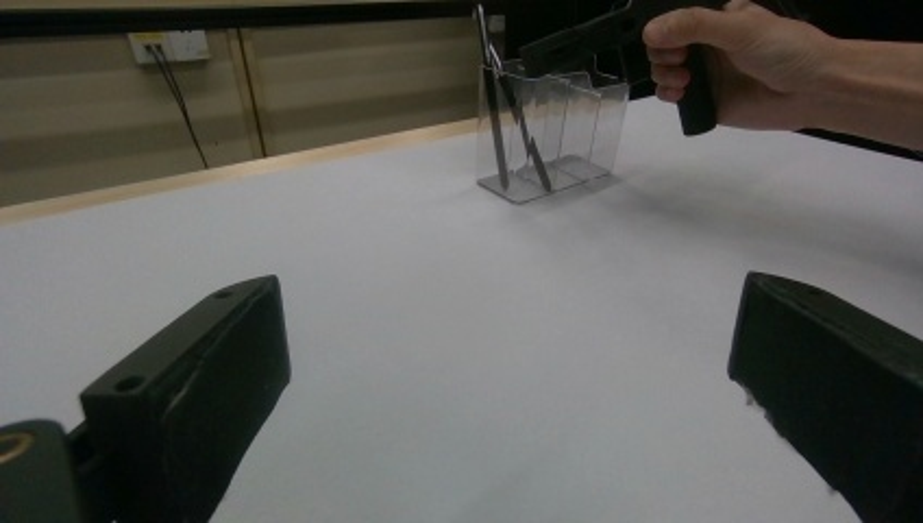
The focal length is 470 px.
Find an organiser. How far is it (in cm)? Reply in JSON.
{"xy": [549, 116], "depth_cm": 36.1}
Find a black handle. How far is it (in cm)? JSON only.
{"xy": [697, 103], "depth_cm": 33.8}
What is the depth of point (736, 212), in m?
0.39
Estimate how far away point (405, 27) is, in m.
1.57
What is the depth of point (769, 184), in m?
0.44
